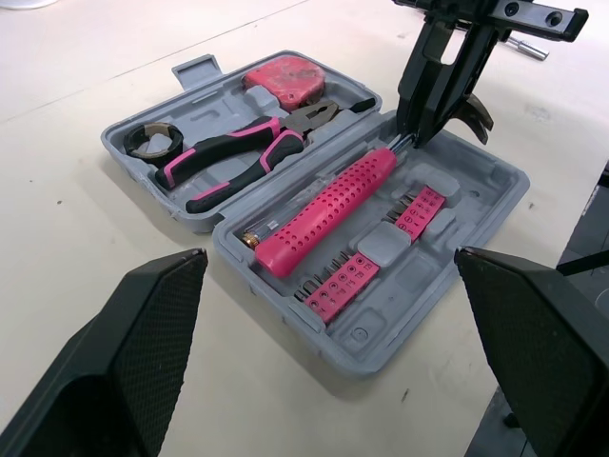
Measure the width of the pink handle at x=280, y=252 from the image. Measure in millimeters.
21 mm.

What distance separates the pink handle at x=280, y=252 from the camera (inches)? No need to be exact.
8 in.

